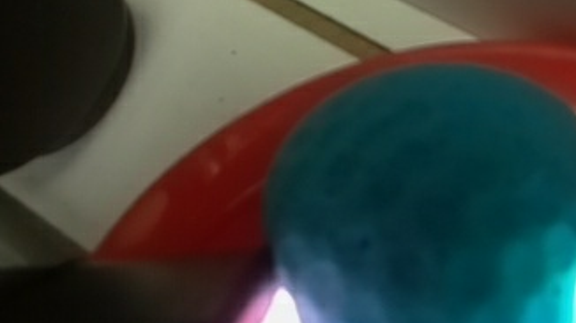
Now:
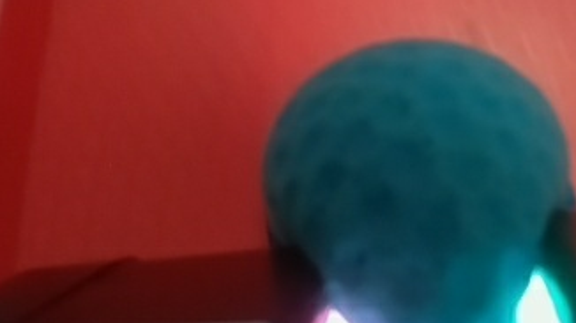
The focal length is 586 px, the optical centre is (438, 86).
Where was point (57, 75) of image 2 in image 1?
out of view
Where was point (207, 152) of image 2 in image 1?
out of view
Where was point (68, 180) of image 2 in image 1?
out of view
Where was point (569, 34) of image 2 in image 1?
out of view
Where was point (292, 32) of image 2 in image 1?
out of view
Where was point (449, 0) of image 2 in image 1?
out of view
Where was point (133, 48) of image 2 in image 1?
out of view
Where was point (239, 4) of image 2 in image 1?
out of view
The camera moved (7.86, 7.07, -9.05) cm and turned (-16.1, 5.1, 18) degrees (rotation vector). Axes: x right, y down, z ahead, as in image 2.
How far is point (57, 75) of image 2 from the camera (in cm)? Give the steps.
Same point in image 1: out of view, so can't triangulate
Depth by eye: about 16.4 cm
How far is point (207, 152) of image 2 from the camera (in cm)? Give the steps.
Same point in image 1: out of view, so can't triangulate
Depth by eye: about 16.6 cm
